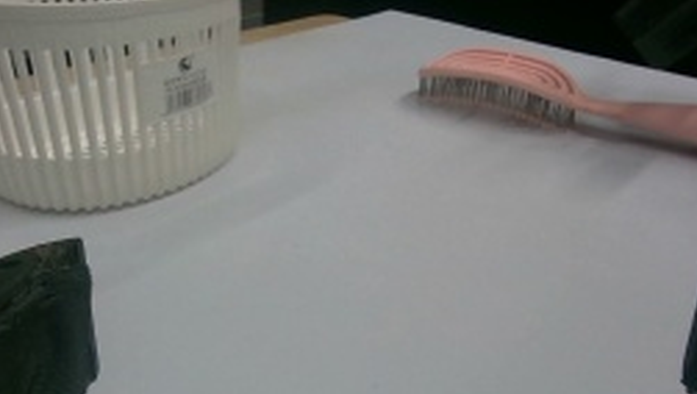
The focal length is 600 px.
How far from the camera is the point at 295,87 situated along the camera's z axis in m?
0.49

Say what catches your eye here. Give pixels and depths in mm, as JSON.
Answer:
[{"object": "hairbrush", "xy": [520, 84], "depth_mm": 435}, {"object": "basket", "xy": [79, 76], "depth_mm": 262}]

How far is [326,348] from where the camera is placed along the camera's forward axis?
22.6 cm

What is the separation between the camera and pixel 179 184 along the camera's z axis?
0.32 metres

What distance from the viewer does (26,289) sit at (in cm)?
7.2

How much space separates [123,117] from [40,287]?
22.2cm

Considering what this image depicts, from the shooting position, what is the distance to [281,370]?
21.5 cm

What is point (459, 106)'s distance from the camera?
1.561ft

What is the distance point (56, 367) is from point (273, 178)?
273 millimetres

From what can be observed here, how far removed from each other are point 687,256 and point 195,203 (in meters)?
0.25

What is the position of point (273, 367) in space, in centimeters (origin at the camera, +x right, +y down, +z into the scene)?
(-2.7, 6.2, 21.6)

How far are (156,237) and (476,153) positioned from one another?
0.696ft

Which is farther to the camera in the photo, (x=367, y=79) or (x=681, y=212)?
(x=367, y=79)

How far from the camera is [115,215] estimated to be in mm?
300

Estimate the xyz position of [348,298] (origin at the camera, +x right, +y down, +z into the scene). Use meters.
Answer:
(0.000, 0.043, 0.255)

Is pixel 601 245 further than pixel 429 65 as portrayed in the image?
No

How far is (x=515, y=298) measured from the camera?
0.26m

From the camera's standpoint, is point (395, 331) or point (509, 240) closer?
point (395, 331)
